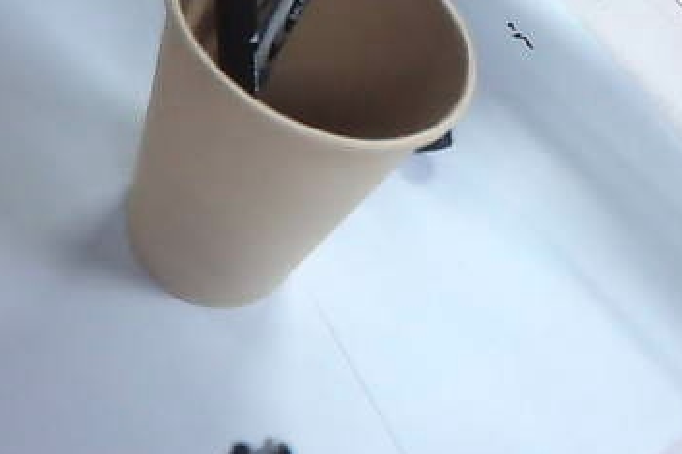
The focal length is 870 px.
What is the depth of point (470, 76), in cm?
20.6
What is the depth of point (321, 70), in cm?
24.8
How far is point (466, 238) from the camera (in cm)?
30.4
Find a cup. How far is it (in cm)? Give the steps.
Location: (242, 184)
Edges: (150, 95), (433, 140)
Size in pixels = sqrt((433 - 150)^2 + (140 - 95)^2) = 287 px
True size ≈ 6.7 cm
Depth = focal length * true size / size in pixels = 870 * 6.7 / 287 = 20.3 cm
